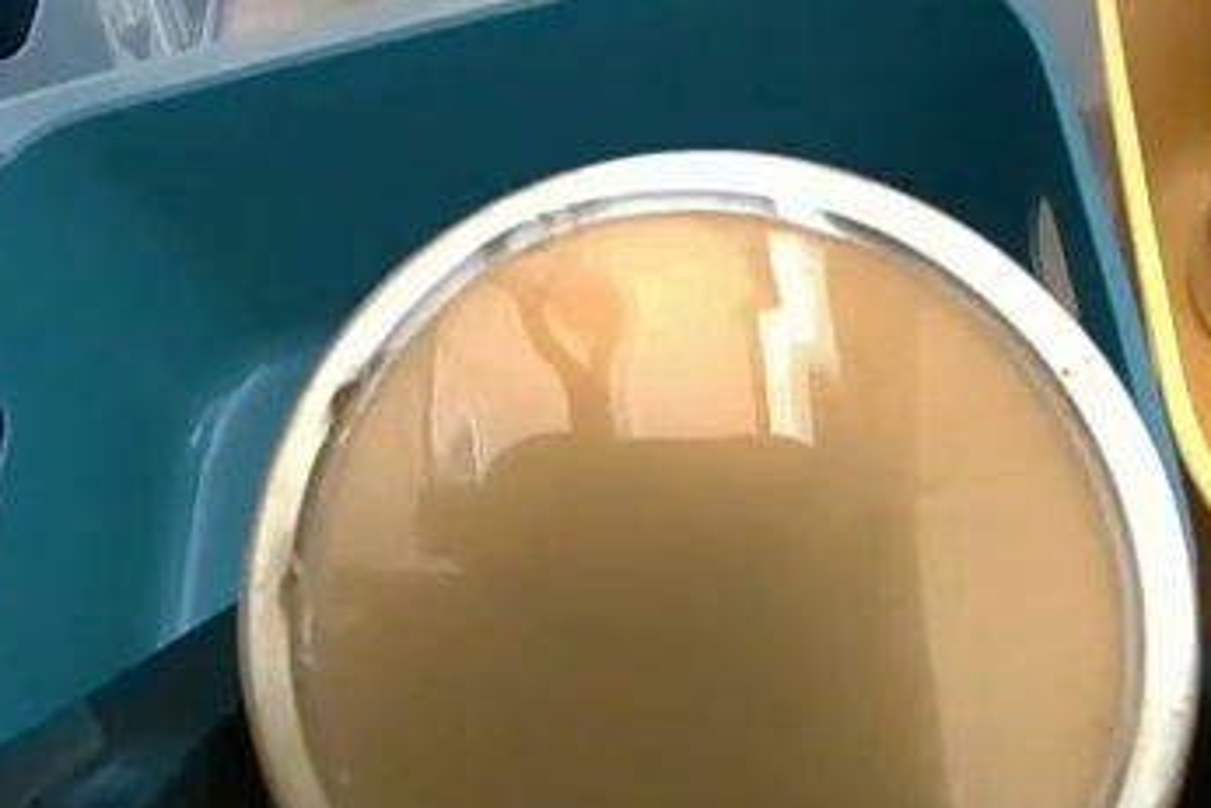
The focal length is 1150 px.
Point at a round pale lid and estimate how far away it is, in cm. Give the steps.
Pixel: (722, 582)
Opposite edges: (246, 592), (1195, 592)
Apparent span = 1195 - 246 = 949 px
Physical span: about 6.1 cm
Depth = focal length * physical span / apparent span = 1150 * 6.1 / 949 = 7.4 cm
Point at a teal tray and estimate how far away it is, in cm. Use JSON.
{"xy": [89, 302], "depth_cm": 24.3}
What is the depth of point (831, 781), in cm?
7.4
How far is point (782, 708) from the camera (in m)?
0.075
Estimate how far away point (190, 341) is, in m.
0.266
